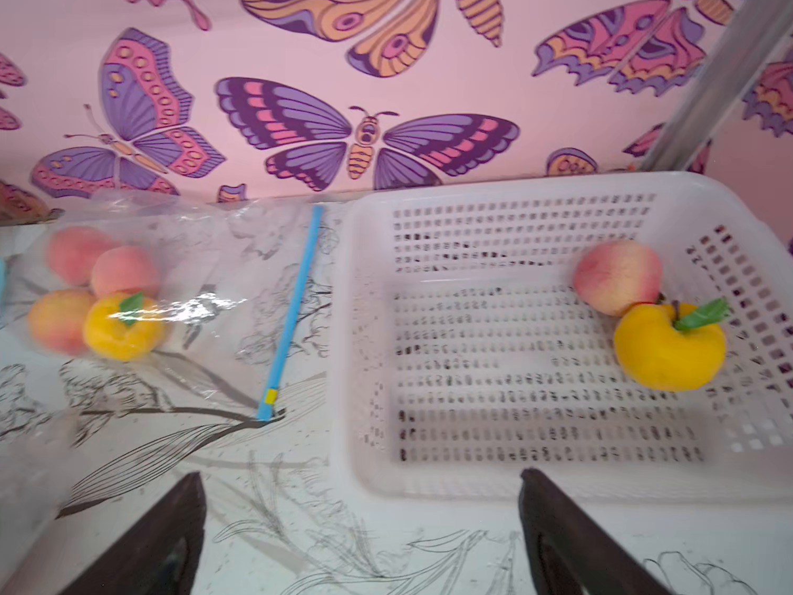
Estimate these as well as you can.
Q: In photo terms, if a rope tied to the yellow fruit at column 670, row 358 is pulled rightwards, does the yellow fruit at column 670, row 358 move away from the centre or toward the centre?
a. away from the centre
b. toward the centre
A: a
Q: If the photo were mistakenly rotated 180 degrees and then flipped top-to-bottom, which side of centre would the yellow fruit at column 670, row 358 be on, right or left?
a. right
b. left
A: b
